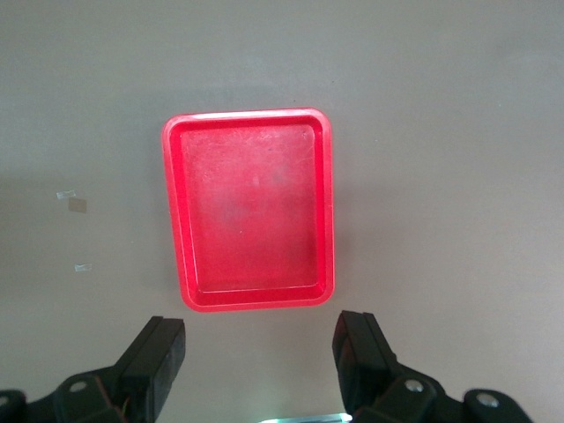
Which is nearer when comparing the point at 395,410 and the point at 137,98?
the point at 395,410

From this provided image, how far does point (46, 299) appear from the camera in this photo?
610mm

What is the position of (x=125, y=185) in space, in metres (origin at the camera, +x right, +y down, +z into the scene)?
(-0.266, -0.046, 0.569)

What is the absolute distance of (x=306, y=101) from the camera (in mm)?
547

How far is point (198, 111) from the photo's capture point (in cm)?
54.6

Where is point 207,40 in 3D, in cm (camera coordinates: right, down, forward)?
(-11.8, -26.5, 52.3)

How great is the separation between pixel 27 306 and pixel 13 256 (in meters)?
0.097

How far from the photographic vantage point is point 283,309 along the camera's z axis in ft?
2.059

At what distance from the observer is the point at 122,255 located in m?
0.595

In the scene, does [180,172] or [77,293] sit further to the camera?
[77,293]

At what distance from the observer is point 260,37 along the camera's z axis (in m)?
0.524

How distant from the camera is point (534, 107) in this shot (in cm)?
55.9

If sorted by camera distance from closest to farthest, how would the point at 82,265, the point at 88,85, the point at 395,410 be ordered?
the point at 395,410 → the point at 88,85 → the point at 82,265

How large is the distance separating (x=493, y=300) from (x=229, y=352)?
0.509 meters

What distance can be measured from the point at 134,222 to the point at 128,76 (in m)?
0.237

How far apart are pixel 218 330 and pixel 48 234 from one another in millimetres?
340

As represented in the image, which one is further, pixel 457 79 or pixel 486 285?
pixel 486 285

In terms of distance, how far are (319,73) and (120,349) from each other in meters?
0.608

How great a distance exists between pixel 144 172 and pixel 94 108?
12.3cm

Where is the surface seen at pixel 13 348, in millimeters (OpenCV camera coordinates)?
(-503, 253, 629)

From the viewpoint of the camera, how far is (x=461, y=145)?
0.570 meters

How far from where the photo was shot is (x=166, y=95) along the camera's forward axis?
1.768ft

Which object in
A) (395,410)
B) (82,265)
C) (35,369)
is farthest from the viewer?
(35,369)
